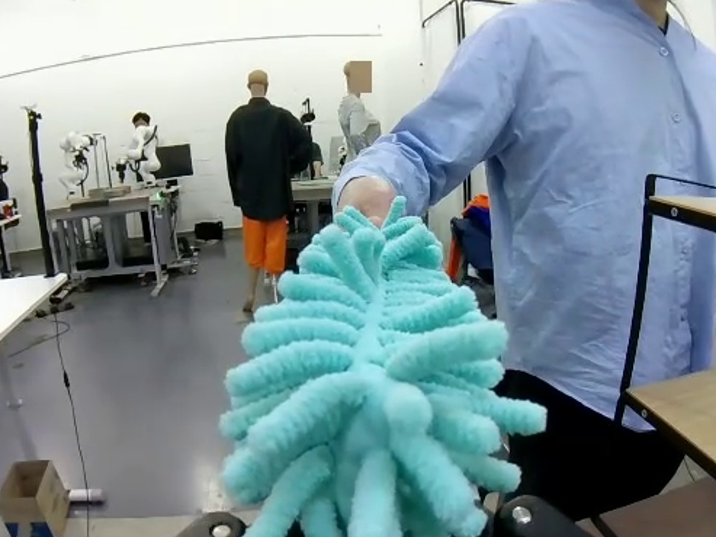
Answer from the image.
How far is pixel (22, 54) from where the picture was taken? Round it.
527 cm
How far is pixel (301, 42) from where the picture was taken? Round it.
637 cm
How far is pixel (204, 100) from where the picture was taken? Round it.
626 cm
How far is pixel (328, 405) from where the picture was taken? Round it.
8 cm
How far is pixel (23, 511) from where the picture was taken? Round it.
143 cm
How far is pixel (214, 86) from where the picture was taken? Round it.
624 cm
